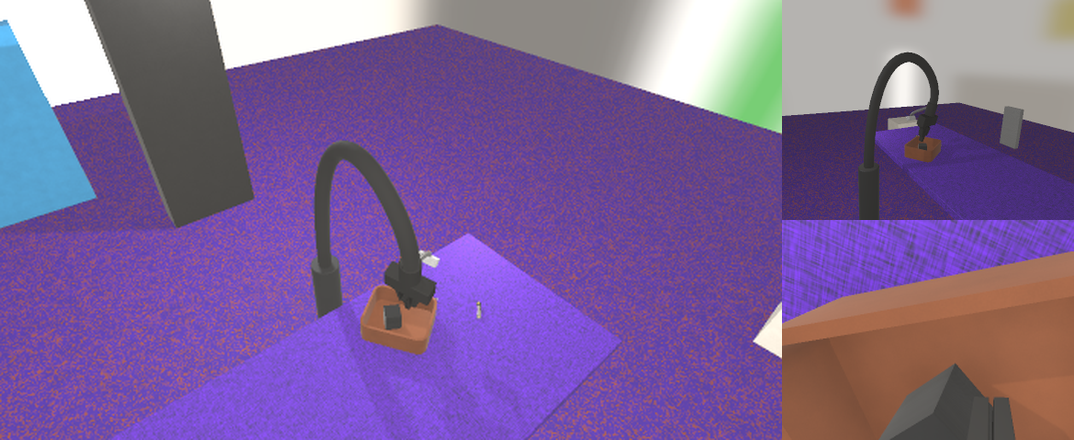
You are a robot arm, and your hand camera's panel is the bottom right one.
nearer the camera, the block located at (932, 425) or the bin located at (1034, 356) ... The block
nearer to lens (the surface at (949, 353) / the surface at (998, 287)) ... The surface at (998, 287)
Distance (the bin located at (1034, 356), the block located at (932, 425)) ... 7.3 cm
